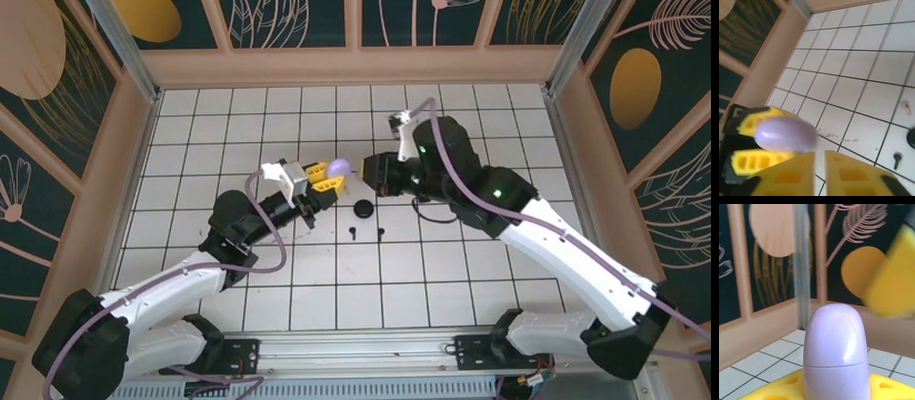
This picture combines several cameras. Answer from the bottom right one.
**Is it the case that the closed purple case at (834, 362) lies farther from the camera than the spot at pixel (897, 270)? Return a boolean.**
False

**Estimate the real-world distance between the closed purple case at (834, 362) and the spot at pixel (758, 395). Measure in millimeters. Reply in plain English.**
distance from the closed purple case at (834, 362) to the spot at pixel (758, 395) is roughly 26 mm

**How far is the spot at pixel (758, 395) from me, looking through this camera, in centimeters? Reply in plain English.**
The range from the camera to the spot at pixel (758, 395) is 7.0 cm.

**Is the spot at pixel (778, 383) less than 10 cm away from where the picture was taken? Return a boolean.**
True

